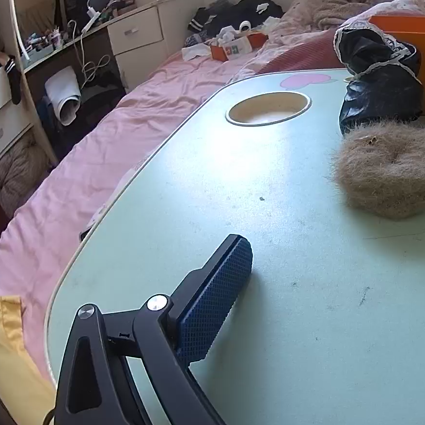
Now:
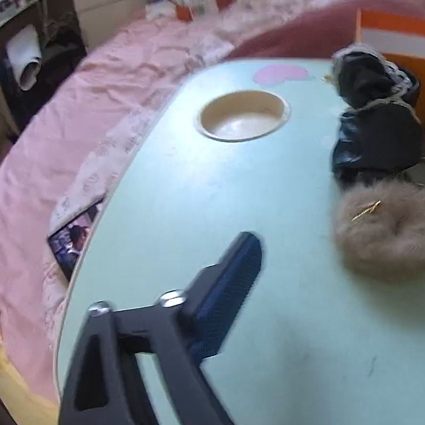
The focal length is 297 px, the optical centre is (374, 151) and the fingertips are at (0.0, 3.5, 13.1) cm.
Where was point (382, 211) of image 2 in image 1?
[379, 143]
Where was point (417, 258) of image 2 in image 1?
[412, 178]
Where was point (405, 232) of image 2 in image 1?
[401, 159]
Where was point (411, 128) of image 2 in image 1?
[410, 85]
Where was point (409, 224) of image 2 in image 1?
[405, 153]
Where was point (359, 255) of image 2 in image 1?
[355, 180]
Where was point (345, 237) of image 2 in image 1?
[342, 167]
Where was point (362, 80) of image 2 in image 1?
[361, 46]
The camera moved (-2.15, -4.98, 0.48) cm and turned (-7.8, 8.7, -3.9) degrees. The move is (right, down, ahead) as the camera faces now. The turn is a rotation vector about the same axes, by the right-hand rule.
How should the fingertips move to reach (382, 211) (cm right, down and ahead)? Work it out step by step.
Same point in image 1: (379, 143)
Lens distortion: small
Without the rotation = (379, 143) rotated by (7.8, -8.7, 3.9) degrees = (335, 101)
Disparity in y = 101 - 211 = -110 px
Pixels from centre = 101 - 151 = -50 px
Depth = (focal length * move down - pixels from centre * move ahead) / disparity = (297 * (-4.98) - (-50) * 0.48) / (-110) = (-1479.06 - (-24)) / (-110) = -1455.06 / (-110) = 13.2 cm
Right of the camera = (x - centre x) * depth / focal length = (382 - 374) * 13.2 / 297 = 0.4 cm
Down from the camera = (y - centre y) * depth / focal length = (211 - 151) * 13.2 / 297 = 2.7 cm
Offset = (right, down, depth) - fingertips = (0.4, 2.7, 13.2) - (0.0, 3.5, 13.1) = (0.4, -0.8, 0.1) cm
Would the fingertips close on that exact spot? yes
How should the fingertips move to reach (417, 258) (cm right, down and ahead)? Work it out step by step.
Same point in image 1: (412, 178)
Lens distortion: small
Without the rotation = (412, 178) rotated by (7.8, -8.7, 3.9) degrees = (366, 138)
Disparity in y = 138 - 258 = -120 px
Pixels from centre = 138 - 151 = -13 px
Depth = (focal length * move down - pixels from centre * move ahead) / disparity = (297 * (-4.98) - (-13) * 0.48) / (-120) = (-1479.06 - (-6.24)) / (-120) = -1472.82 / (-120) = 12.3 cm
Right of the camera ~ 1.9 cm
Down from the camera ~ 4.6 cm
Offset = (right, down, depth) - fingertips = (1.9, 4.6, 12.3) - (0.0, 3.5, 13.1) = (1.9, 1.1, -0.8) cm
Would the fingertips close on that exact spot? yes
